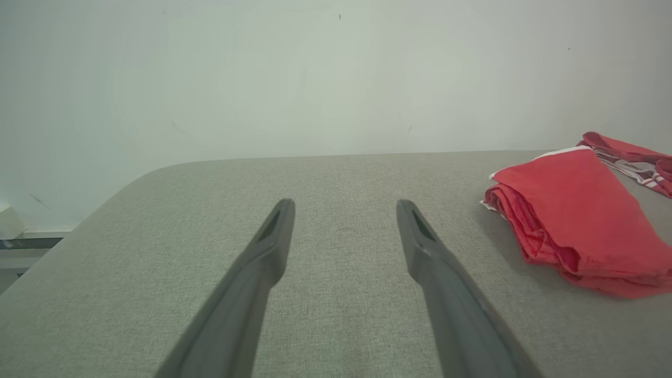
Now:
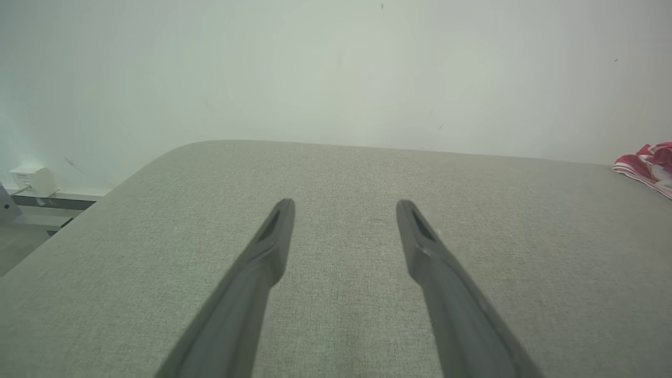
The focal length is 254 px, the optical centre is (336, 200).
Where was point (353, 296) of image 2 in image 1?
[324, 310]
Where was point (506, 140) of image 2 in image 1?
[472, 136]
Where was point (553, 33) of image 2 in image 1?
[502, 30]
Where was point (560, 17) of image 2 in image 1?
[508, 14]
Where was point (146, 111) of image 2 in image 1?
[110, 140]
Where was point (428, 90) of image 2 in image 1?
[392, 94]
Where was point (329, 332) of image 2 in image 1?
[301, 350]
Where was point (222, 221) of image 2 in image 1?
[189, 247]
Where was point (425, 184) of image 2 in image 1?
[392, 187]
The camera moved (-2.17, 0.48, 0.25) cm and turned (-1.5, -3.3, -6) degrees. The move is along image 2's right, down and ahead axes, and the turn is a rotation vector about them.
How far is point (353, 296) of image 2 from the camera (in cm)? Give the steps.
Match in image 1: (324, 310)
Lens distortion: small
With the camera's turn undone = (324, 310) rotated by (1.5, 3.3, 6) degrees = (328, 301)
Shift in x = 328 - 353 = -25 px
Pixels from centre = 328 - 336 = -8 px
Depth = (focal length × move right - pixels from centre × move ahead) / shift = (254 × (-2.17) - (-8) × 0.25) / (-25) = (-551.18 - (-2)) / (-25) = -549.18 / (-25) = 22.0 cm
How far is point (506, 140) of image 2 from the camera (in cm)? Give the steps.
Match in image 1: (472, 136)
Lens distortion: small
With the camera's turn undone = (472, 136) rotated by (1.5, 3.3, 6) degrees = (499, 143)
Shift in x = 499 - 506 = -7 px, too small to triangulate
Depth ≈ 66.6 cm
